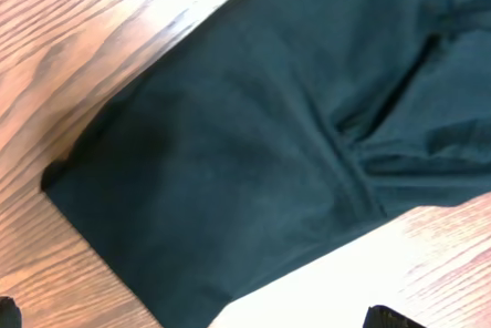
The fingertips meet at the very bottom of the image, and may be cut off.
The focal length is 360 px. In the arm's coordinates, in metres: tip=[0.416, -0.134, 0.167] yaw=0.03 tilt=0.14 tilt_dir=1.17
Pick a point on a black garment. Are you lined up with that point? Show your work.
Black garment: pixel (341, 108)
Spot straight below the gripper: (178, 160)
Error right in the image ≈ 0.112 m
Error up in the image ≈ 0.039 m
Image right, in the arm's axes = (cos(yaw), sin(yaw)) = (cos(0.03), sin(0.03)) = (1.000, 0.030)
Image up, in the arm's axes = (-sin(yaw), cos(yaw)) = (-0.030, 1.000)
Move = error right × image right + error up × image up = 0.112 × (1.000, 0.030) + 0.039 × (-0.030, 1.000) = (0.111, 0.042) m
New position = tip + move = (0.416, -0.134) + (0.111, 0.042) = (0.527, -0.092) m
Length of the move = √(0.111² + 0.042²) = 0.119 m
Lined up (within 0.02 m)? 0.119 ≥ 0.02, so no
